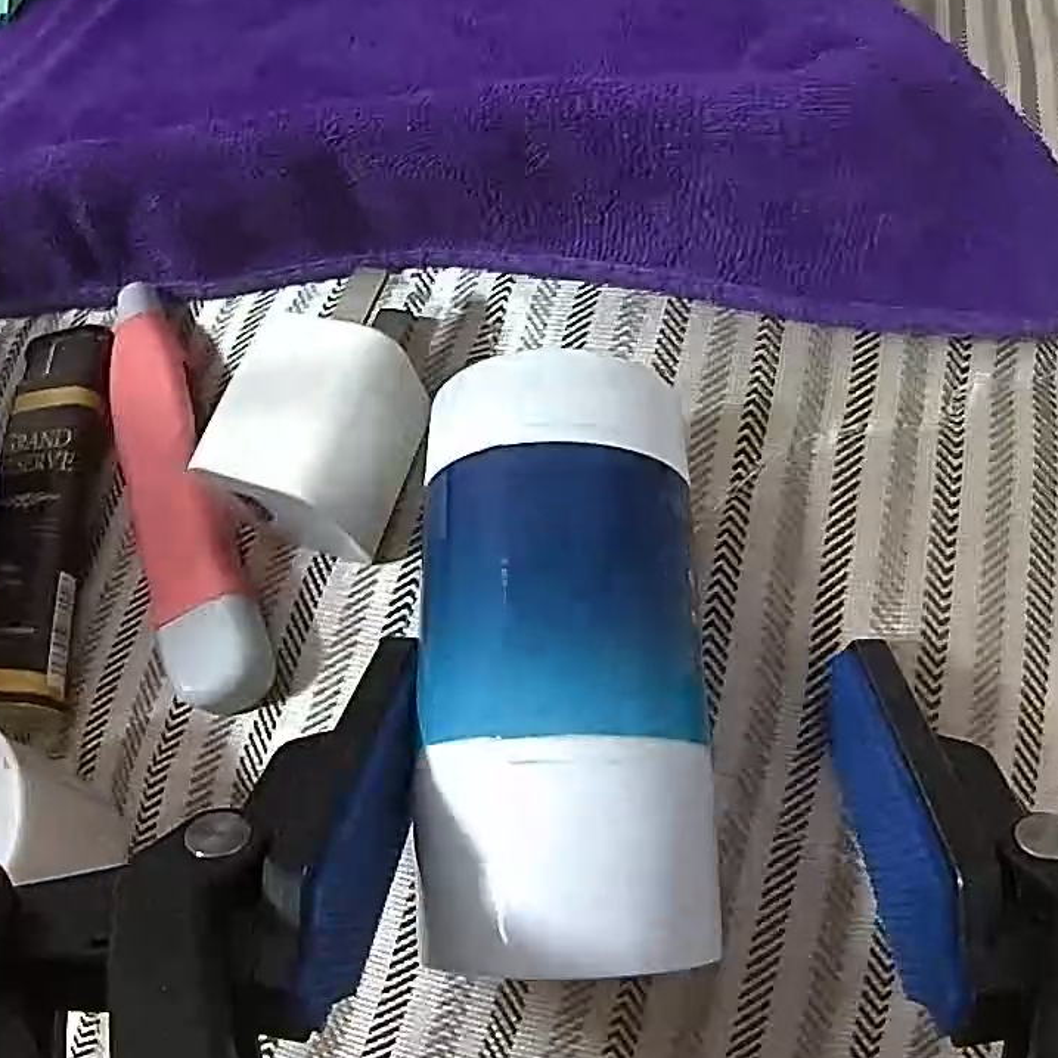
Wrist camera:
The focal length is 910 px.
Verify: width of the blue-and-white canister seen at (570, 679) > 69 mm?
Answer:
No.
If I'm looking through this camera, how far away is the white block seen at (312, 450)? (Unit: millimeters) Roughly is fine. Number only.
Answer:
120
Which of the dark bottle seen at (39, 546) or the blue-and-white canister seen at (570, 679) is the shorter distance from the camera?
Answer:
blue-and-white canister
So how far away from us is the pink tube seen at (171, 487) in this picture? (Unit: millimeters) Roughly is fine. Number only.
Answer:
134
